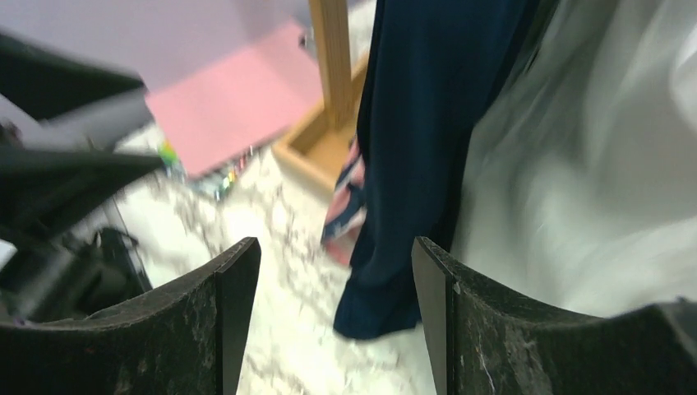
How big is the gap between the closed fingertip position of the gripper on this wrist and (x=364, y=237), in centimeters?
25.1

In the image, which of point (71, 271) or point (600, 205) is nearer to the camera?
point (600, 205)

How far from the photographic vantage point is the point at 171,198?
0.53 meters

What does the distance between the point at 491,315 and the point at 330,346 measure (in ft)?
1.26

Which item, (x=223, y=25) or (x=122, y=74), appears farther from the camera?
(x=223, y=25)

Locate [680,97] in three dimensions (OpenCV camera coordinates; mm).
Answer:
(116, -36, 124)

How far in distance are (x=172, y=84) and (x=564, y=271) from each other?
0.66 metres

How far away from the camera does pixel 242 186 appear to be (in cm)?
52.9

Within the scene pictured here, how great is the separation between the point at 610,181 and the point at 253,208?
1.409ft

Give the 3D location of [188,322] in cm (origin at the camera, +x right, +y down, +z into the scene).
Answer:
(-3.8, 2.8, 8.2)

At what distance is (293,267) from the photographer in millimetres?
466

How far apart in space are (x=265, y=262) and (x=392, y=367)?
8.08 inches

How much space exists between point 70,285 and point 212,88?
383mm

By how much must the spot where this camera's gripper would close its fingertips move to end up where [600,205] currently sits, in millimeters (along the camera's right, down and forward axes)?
(131, -16, 28)

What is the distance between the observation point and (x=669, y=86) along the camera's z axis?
5.28 inches

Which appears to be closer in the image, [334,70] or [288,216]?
[334,70]

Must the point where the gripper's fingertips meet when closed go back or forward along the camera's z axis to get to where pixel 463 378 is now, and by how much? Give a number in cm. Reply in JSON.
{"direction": "back", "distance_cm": 6.6}

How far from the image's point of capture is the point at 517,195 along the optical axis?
0.27 meters

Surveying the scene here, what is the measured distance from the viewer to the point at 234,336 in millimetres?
114

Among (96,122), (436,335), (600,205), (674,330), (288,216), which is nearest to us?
(674,330)

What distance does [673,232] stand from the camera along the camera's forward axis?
0.12m

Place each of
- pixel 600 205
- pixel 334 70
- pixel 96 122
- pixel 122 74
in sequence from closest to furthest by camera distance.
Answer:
pixel 600 205 < pixel 122 74 < pixel 334 70 < pixel 96 122

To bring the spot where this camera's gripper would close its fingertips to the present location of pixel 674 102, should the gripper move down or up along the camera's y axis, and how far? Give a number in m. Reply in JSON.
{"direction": "up", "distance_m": 0.054}

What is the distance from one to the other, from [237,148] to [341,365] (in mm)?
342

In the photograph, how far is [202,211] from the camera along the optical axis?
1.701 ft

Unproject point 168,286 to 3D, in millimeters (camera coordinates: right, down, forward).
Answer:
(-48, 23, 93)

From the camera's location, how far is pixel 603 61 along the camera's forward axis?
0.20 metres
